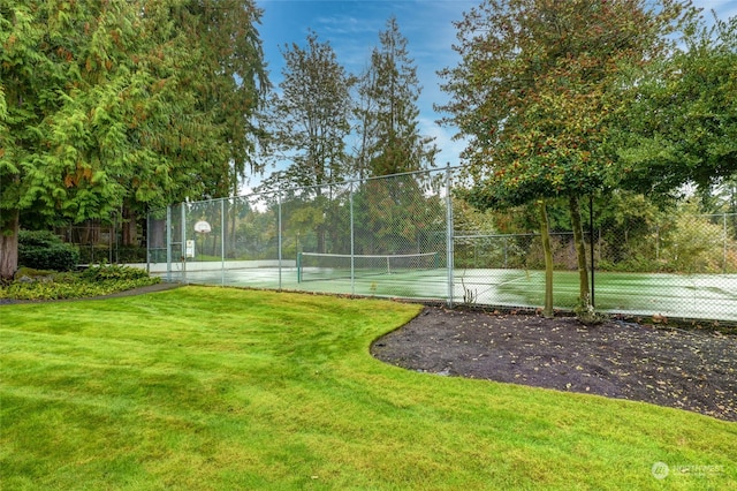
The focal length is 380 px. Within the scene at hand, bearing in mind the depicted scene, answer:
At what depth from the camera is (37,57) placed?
761cm

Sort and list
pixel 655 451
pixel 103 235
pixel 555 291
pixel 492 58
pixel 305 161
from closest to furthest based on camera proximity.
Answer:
pixel 655 451 → pixel 492 58 → pixel 555 291 → pixel 103 235 → pixel 305 161

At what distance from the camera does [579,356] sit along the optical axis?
390 cm

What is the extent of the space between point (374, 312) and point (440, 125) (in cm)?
533

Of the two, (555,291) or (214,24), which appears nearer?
(555,291)

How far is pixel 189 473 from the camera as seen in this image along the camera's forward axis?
6.57ft

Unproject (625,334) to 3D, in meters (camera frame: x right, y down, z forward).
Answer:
(3.16, 1.10, 4.70)

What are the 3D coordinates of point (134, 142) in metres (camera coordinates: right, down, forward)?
(-6.09, -2.68, 9.94)

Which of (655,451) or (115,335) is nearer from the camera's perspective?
(655,451)

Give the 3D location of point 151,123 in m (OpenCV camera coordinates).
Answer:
(-5.98, -3.34, 10.53)

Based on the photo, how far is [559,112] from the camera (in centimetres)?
485

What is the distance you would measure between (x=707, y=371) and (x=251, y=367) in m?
4.20

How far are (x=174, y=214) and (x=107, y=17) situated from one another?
4.94 meters

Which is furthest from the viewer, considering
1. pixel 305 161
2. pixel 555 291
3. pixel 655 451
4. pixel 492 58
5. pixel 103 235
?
pixel 305 161

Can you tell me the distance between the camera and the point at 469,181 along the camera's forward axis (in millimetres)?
5996

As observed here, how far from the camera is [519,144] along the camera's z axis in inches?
202

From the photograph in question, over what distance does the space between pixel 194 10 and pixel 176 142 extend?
8.03 m

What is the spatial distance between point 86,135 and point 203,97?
9.74 metres

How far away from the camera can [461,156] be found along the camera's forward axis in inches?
262

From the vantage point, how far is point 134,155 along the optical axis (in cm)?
913

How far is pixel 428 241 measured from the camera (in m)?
12.0

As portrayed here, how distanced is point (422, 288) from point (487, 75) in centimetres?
504

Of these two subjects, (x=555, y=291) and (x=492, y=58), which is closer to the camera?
(x=492, y=58)
